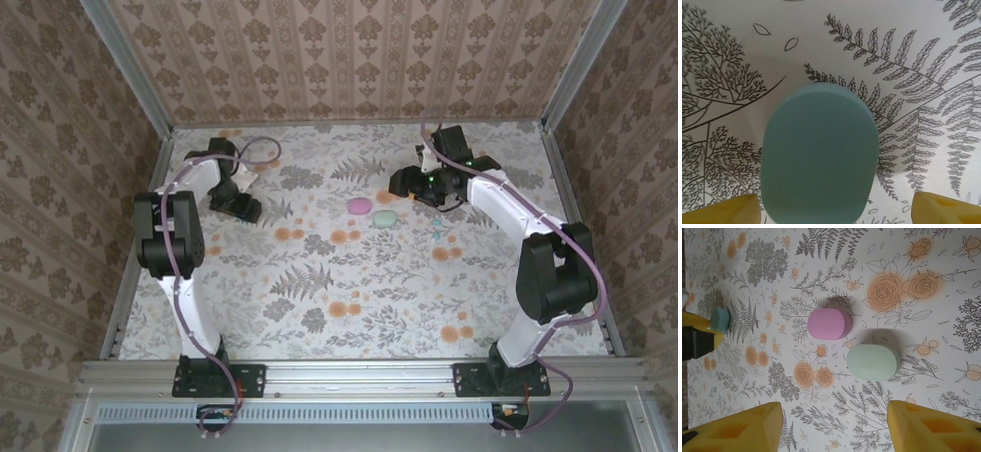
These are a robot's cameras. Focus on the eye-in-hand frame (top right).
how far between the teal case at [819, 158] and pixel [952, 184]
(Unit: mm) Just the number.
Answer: 74
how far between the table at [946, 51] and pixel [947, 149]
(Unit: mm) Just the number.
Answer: 44
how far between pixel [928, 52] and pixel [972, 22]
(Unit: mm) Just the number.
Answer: 19
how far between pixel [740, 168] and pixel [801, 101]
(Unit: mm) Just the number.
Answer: 57
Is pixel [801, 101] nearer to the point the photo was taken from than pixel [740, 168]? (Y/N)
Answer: Y
